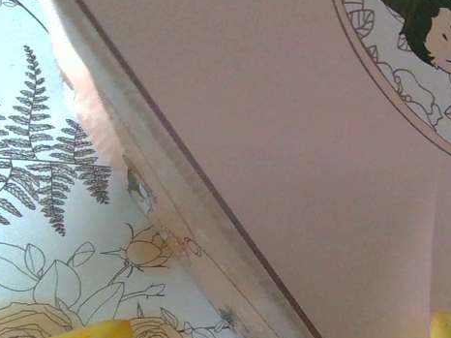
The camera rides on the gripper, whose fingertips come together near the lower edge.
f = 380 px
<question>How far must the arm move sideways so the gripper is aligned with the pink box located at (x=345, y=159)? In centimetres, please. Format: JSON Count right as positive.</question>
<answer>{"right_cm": 1.7}</answer>
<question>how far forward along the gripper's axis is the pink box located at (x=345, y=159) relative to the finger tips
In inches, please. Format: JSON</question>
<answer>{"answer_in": 0.8}</answer>
